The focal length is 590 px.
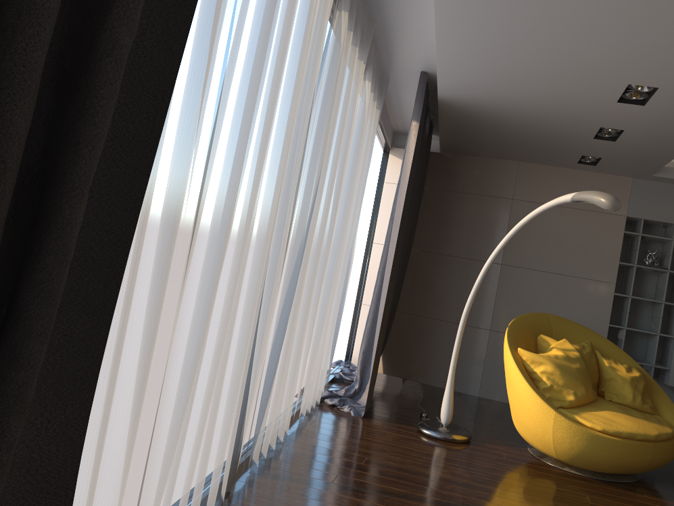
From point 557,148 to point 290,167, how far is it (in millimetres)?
3470

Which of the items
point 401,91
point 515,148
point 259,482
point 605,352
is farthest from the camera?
point 515,148

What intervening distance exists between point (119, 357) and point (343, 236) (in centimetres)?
271

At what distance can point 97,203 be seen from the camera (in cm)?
110

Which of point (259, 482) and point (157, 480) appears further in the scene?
point (259, 482)

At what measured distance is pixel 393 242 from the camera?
4.52 m

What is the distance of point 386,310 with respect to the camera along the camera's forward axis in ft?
15.5

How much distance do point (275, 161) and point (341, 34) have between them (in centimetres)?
104

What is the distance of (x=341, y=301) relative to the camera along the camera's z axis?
4843 mm

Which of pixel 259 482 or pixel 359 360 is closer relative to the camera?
pixel 259 482

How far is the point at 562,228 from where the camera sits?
593cm

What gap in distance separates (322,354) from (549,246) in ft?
9.40

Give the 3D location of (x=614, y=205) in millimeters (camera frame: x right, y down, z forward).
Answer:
(1514, -261, 3115)

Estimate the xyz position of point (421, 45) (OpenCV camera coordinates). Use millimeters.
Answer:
(587, -1440, 4072)

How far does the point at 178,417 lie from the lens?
6.32 ft

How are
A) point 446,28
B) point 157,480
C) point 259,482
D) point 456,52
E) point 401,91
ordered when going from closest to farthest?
point 157,480 → point 259,482 → point 446,28 → point 456,52 → point 401,91

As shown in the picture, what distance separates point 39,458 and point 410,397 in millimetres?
4680

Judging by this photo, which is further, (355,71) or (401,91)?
(401,91)

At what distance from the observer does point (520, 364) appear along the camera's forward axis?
157 inches

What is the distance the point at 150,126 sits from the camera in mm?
1131

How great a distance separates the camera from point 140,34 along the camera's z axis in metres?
1.12

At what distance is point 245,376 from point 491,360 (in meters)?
4.02

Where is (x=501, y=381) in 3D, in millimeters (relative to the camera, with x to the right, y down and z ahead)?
(1693, 1327, 5997)
